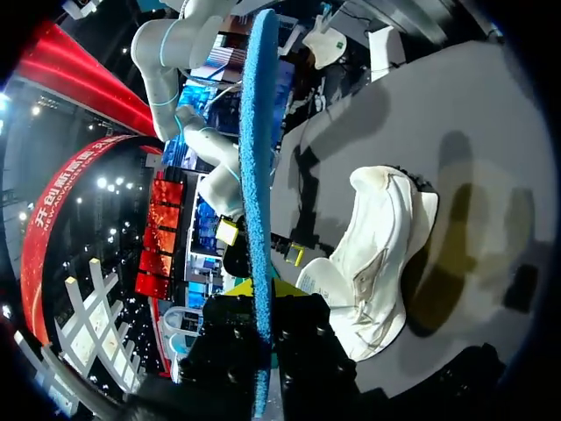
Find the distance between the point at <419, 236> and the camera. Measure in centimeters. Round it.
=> About 19 cm.
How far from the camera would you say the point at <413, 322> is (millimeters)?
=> The depth is 161 mm.
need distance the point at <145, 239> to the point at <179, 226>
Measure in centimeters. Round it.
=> Somewhere around 158 cm.
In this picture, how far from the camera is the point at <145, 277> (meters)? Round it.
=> The point at <145, 277> sits about 5.52 m away.
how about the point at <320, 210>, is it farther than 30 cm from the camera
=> yes
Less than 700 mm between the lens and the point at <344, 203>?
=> yes
